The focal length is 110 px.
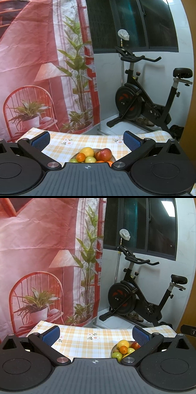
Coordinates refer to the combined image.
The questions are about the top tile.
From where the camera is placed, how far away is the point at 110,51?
5.355ft

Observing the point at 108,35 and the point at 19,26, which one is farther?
the point at 108,35

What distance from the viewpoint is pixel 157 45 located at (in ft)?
4.093

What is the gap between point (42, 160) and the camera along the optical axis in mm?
55

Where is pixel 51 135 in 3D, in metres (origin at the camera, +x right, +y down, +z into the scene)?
(-0.283, 0.229, 0.627)

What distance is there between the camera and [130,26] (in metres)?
1.558

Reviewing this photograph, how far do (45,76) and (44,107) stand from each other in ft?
0.766

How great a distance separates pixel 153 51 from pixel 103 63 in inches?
27.76

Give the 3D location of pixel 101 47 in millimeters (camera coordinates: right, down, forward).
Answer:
(67, -771, 1596)

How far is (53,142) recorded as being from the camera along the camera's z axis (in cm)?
55.2

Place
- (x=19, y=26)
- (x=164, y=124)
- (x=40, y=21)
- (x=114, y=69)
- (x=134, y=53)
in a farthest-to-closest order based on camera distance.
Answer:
(x=114, y=69) > (x=134, y=53) > (x=164, y=124) > (x=40, y=21) > (x=19, y=26)

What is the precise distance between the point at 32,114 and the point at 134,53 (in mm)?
1449

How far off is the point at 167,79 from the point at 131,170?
1.412 meters

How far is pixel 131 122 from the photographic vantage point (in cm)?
152.9

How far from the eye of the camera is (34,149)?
64mm

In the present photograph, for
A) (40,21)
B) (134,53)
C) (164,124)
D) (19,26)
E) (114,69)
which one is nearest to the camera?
(19,26)

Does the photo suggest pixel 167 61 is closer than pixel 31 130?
No

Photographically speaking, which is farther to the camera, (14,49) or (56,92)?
(56,92)

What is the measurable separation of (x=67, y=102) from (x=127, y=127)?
3.015 feet

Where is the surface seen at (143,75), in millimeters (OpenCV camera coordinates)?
(640, -319, 1453)

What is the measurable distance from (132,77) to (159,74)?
36.2 centimetres

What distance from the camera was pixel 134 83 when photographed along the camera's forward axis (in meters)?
1.307

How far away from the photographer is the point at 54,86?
0.830 metres
